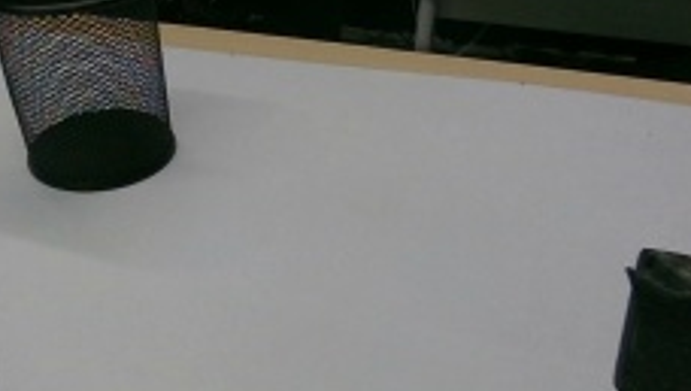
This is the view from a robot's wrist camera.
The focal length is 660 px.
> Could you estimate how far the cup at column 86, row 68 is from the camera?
Estimated at 29.2 centimetres.
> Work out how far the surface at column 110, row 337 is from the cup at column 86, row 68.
That's roughly 12.8 centimetres.
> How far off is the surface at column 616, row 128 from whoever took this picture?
40.3 centimetres, roughly.
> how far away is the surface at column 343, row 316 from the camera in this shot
That's 26.1 centimetres.
